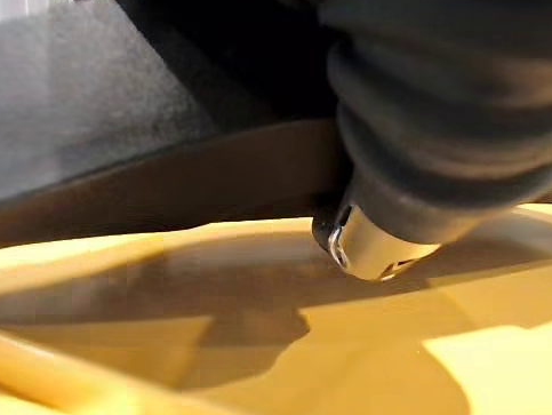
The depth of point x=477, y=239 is 0.172 m.
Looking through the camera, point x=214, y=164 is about 0.077 m away.
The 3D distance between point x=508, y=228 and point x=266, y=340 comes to 0.149 m.
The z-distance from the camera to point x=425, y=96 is 0.052 m.
